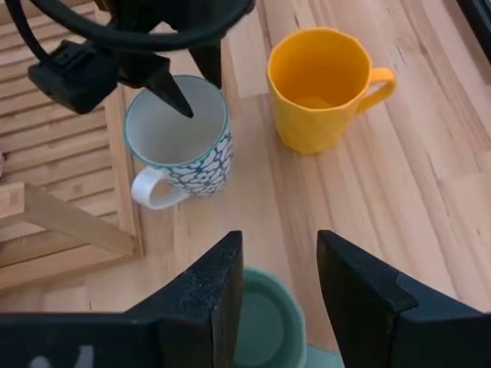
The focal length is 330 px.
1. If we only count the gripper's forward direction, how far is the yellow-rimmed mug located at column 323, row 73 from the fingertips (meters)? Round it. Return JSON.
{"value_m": 0.26}
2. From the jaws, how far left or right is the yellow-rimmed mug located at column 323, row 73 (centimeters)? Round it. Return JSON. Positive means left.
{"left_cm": -6}
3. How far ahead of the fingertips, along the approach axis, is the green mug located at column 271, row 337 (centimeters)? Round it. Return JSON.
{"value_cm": 13}
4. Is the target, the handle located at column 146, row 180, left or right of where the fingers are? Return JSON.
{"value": "left"}
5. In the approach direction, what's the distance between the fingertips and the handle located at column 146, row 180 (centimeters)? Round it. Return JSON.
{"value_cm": 14}
